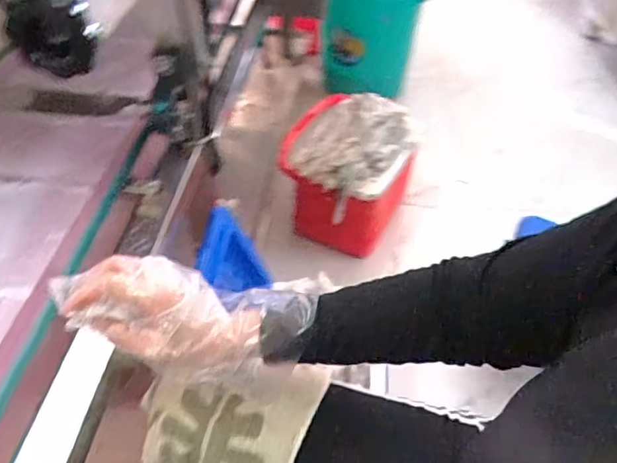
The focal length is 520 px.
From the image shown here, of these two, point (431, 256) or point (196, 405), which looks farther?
point (431, 256)

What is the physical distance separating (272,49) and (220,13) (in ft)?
0.645

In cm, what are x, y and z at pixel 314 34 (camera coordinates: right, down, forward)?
(2.0, -62.3, 164.8)

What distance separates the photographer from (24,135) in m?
0.660

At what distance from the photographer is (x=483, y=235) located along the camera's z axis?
1.416m

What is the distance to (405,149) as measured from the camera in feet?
3.678

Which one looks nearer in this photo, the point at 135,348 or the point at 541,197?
the point at 135,348

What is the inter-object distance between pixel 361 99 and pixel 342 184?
22.3 cm

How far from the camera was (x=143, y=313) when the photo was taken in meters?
0.403

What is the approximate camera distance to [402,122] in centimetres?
115.5

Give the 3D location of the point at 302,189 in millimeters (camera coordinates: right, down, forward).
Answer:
(-12, -90, 1117)

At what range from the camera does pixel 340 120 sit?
1.128m

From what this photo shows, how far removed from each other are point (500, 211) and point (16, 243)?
3.917 ft

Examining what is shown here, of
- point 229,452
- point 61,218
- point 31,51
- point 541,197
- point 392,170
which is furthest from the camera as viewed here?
point 541,197

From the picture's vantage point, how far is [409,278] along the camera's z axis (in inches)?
17.72

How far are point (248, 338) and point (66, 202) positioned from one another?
0.994 ft

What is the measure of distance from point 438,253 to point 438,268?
93.0cm

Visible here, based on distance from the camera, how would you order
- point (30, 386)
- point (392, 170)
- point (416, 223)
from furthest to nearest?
point (416, 223) > point (392, 170) > point (30, 386)

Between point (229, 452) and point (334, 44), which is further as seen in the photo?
point (334, 44)

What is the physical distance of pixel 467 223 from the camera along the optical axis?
1387 millimetres

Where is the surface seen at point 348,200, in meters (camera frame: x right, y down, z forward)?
(0.087, -0.066, 1.112)

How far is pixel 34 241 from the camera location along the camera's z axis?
1.815ft

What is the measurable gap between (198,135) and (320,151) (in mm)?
446
